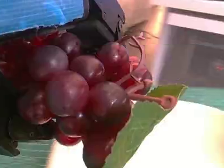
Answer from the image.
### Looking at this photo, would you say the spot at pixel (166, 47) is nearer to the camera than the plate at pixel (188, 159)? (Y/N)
N.

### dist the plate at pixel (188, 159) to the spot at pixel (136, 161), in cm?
6.7

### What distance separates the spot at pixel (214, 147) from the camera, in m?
0.307

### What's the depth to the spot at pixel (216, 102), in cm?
42.9

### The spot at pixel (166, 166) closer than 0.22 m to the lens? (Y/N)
N.

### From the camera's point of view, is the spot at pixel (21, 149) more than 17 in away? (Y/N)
N.

